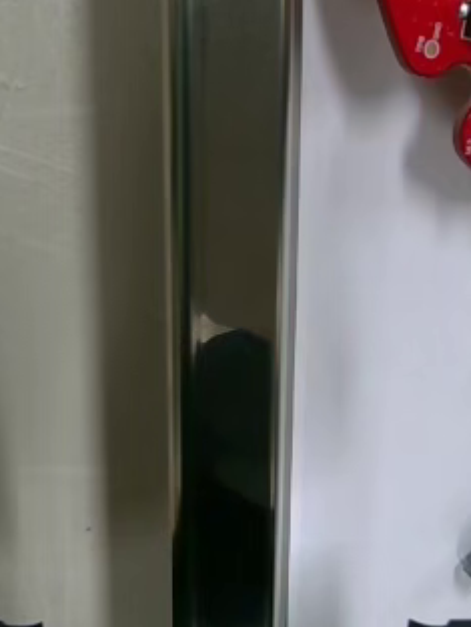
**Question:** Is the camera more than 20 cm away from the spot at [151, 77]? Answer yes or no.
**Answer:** No

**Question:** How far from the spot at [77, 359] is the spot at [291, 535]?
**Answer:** 5 cm

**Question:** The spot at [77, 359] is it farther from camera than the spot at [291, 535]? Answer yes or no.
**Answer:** No

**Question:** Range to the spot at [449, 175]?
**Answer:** 12 cm

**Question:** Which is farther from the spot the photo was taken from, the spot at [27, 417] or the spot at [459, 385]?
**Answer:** The spot at [459, 385]

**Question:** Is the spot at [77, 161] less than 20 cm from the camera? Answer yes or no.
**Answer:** Yes

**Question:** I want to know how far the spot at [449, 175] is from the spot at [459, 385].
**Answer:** 4 cm

